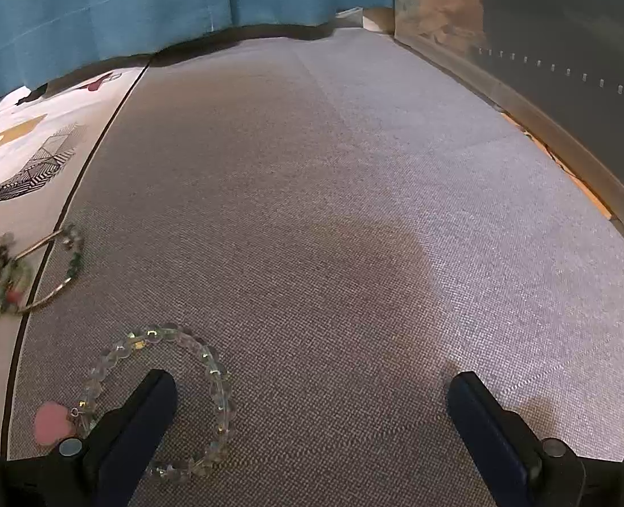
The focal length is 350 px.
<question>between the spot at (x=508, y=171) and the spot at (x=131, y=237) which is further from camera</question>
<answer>That would be the spot at (x=508, y=171).</answer>
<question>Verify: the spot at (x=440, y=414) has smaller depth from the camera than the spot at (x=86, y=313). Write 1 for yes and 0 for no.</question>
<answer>1</answer>
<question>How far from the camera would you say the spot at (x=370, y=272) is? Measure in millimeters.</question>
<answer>The depth is 151 mm.</answer>
